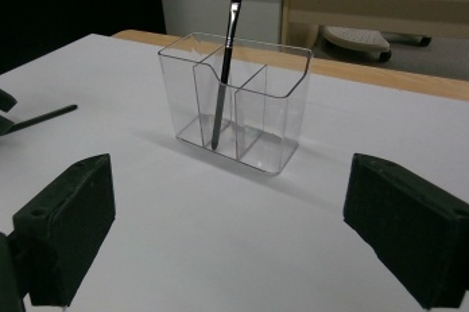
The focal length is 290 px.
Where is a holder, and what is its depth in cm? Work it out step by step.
Location: (245, 147)
Edges: (167, 93), (303, 113)
Span in the image = sqrt((303 - 167)**2 + (113 - 93)**2) = 137 px
True span ~ 13.1 cm
Depth = focal length * true span / span in the image = 290 * 13.1 / 137 = 27.7 cm
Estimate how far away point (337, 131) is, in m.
0.317
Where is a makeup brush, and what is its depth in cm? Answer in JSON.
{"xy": [232, 15], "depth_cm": 27.2}
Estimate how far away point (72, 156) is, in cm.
32.8
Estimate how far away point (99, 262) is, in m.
0.225
